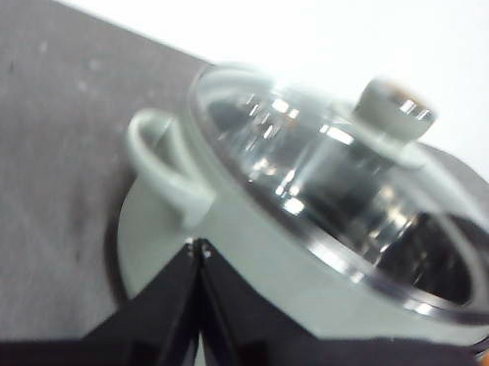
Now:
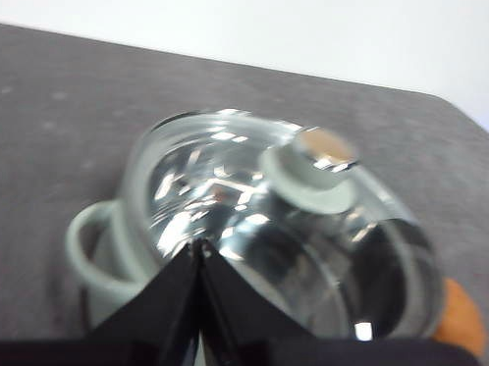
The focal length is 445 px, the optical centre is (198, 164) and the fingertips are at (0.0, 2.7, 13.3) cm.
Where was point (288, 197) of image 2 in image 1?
[364, 139]
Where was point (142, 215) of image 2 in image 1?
[209, 123]
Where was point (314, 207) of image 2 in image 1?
[390, 152]
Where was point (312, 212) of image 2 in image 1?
[387, 157]
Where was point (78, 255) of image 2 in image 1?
[140, 145]
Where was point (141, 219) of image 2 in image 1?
[208, 126]
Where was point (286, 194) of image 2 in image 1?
[362, 136]
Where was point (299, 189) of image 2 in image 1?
[376, 134]
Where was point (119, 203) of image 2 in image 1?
[176, 119]
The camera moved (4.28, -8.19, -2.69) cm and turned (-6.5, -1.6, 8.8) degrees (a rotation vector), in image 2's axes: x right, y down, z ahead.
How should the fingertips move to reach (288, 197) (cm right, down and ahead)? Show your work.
Match in image 1: (364, 139)
Lens distortion: small
With the camera's turn undone = (364, 139) rotated by (6.5, 1.6, -8.8) degrees = (371, 61)
Disparity in y = 61 - 197 = -136 px
Pixels from centre = 61 - 164 = -103 px
Depth = (focal length * move down - pixels from centre * move ahead) / disparity = (445 * (-8.19) - (-103) * (-2.69)) / (-136) = (-3644.55 - 277.07) / (-136) = -3921.62 / (-136) = 28.8 cm
Right of the camera = (x - centre x) * depth / focal length = (288 - 198) * 28.8 / 445 = 5.8 cm
Down from the camera = (y - centre y) * depth / focal length = (197 - 164) * 28.8 / 445 = 2.1 cm
From the fingertips = (right, down, depth) - fingertips = (5.8, 2.1, 28.8) - (0.0, 2.7, 13.3) = (5.8, -0.6, 15.5) cm
If I closed now, would that point be between the fingertips? no
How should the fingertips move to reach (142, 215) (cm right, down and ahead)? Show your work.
Match in image 1: (209, 123)
Lens distortion: small
With the camera's turn undone = (209, 123) rotated by (6.5, 1.6, -8.8) degrees = (211, 69)
Disparity in y = 69 - 215 = -146 px
Pixels from centre = 69 - 164 = -95 px
Depth = (focal length * move down - pixels from centre * move ahead) / disparity = (445 * (-8.19) - (-95) * (-2.69)) / (-146) = (-3644.55 - 255.55) / (-146) = -3900.1 / (-146) = 26.7 cm
Right of the camera = (x - centre x) * depth / focal length = (142 - 198) * 26.7 / 445 = -3.4 cm
Down from the camera = (y - centre y) * depth / focal length = (215 - 164) * 26.7 / 445 = 3.1 cm
From the fingertips = (right, down, depth) - fingertips = (-3.4, 3.1, 26.7) - (0.0, 2.7, 13.3) = (-3.4, 0.4, 13.4) cm
If I closed now, would that point be between the fingertips? no
